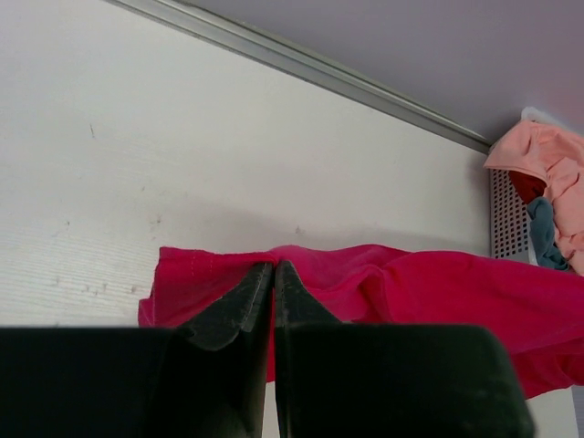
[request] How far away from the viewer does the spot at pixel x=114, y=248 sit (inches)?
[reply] roughly 16.0 in
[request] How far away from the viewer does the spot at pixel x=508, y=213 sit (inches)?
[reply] roughly 25.4 in
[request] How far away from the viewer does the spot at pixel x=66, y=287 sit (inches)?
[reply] roughly 14.8 in
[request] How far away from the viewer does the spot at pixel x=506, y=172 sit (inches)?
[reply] roughly 26.5 in
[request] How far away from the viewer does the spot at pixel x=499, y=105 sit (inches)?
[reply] roughly 27.1 in
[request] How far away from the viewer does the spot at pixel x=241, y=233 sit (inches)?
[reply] roughly 18.7 in
